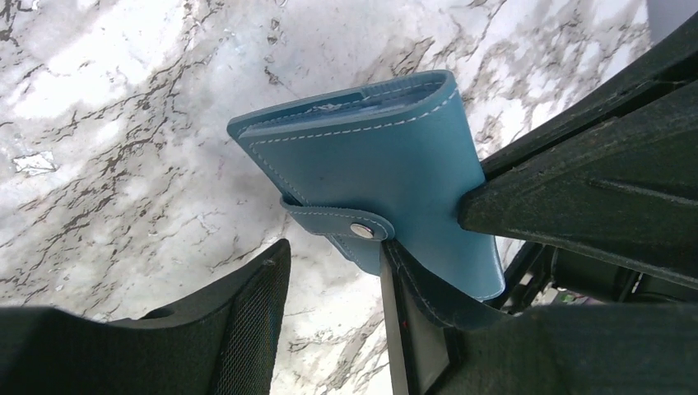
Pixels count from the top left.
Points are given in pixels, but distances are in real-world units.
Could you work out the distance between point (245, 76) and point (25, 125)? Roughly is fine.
8 centimetres or so.

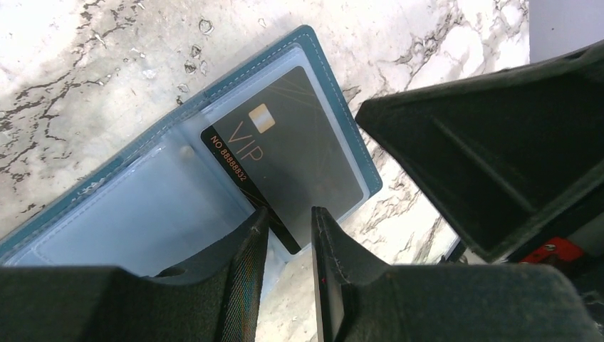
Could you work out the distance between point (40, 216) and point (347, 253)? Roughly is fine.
10 centimetres or so.

